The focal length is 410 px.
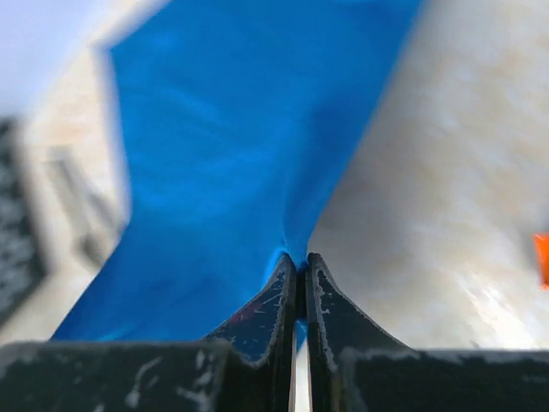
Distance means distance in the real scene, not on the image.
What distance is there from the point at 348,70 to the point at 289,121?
72mm

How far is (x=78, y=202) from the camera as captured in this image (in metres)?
0.65

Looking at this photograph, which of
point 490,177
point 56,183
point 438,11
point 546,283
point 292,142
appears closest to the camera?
point 546,283

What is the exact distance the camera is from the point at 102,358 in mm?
34

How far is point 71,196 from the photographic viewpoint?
65.9cm

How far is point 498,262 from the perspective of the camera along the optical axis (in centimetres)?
29.0

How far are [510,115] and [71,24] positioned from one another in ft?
2.15

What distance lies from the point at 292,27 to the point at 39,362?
411mm

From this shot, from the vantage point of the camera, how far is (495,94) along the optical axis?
29.5 centimetres

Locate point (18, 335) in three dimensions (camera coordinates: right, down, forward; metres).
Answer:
(-0.435, 0.220, 0.747)

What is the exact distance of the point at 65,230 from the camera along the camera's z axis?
666mm

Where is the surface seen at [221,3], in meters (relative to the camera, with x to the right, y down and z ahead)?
(-0.057, -0.219, 0.450)

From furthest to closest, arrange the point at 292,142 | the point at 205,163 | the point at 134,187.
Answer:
1. the point at 134,187
2. the point at 205,163
3. the point at 292,142

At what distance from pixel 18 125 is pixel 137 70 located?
1.322ft

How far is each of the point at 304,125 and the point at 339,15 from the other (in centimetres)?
10.5

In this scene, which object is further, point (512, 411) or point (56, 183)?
point (56, 183)

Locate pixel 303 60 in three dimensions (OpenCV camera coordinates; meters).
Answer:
(0.028, -0.138, 0.390)

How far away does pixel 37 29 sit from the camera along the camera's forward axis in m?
0.66

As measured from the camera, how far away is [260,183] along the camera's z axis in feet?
1.32

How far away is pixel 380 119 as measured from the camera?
0.35 meters

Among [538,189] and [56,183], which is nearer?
[538,189]

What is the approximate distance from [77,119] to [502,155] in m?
0.60

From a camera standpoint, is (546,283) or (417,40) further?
(417,40)
